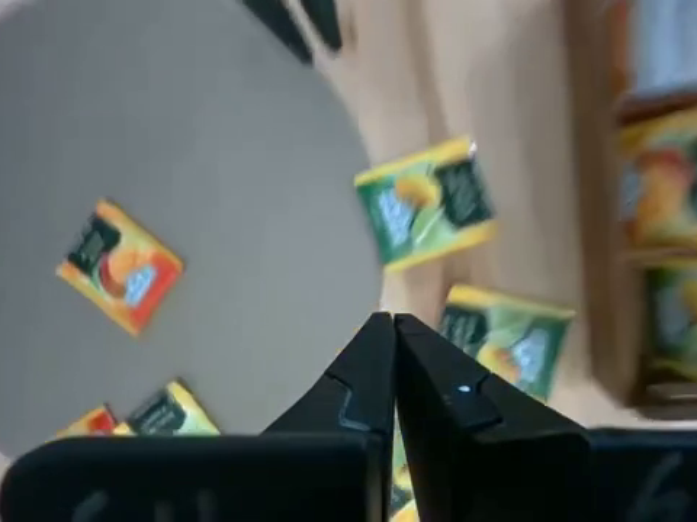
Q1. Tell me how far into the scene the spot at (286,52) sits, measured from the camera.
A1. 30.8 centimetres

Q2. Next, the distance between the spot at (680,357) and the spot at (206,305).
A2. 29.0 centimetres

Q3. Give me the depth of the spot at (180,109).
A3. 32.2 centimetres

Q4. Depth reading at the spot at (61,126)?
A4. 33.7 centimetres

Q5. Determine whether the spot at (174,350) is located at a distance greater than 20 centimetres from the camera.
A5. Yes

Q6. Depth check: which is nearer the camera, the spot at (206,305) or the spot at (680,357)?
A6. The spot at (680,357)

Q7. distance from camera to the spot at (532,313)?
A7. 29.4 centimetres

